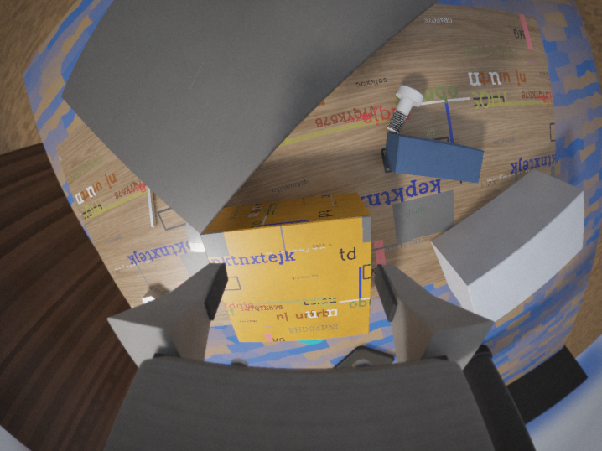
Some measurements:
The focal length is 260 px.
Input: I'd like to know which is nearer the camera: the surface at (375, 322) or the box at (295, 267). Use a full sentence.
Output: When the surface at (375, 322) and the box at (295, 267) are compared by distance to the camera, the closer is the box at (295, 267).
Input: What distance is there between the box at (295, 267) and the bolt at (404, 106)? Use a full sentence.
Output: The direct distance between the box at (295, 267) and the bolt at (404, 106) works out to 15.8 centimetres.
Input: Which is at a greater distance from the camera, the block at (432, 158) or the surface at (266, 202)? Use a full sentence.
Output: Looking at the block at (432, 158) and the surface at (266, 202), the one further back is the surface at (266, 202).
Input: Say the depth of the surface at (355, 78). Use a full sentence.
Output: In this image, the depth of the surface at (355, 78) is roughly 18.9 centimetres.
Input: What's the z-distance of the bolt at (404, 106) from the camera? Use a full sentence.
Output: The camera is separated from the bolt at (404, 106) by 18.2 centimetres.
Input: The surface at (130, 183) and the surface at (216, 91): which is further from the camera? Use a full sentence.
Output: Comparing the surface at (216, 91) and the surface at (130, 183), the more distant object is the surface at (130, 183).
